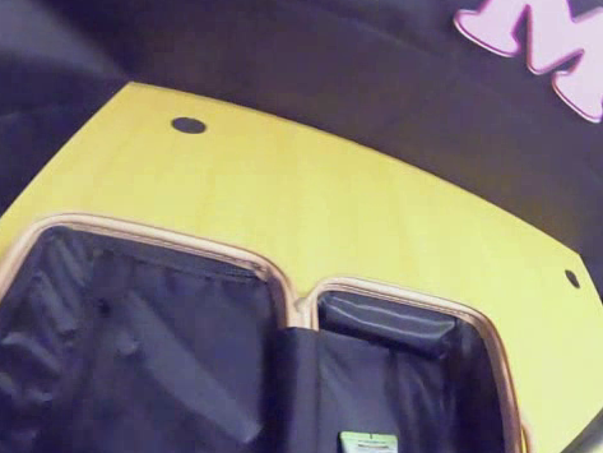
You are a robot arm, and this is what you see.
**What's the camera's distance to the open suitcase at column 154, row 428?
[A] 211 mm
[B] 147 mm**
A

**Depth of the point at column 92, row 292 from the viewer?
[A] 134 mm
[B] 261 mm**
B

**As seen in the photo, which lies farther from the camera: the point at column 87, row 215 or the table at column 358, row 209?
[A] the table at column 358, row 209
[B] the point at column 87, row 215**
A

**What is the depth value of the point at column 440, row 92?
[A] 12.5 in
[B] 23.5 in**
B

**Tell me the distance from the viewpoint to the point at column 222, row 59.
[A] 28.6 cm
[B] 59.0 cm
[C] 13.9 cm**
B

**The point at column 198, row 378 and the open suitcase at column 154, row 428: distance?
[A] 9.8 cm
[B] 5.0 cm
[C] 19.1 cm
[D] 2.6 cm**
B

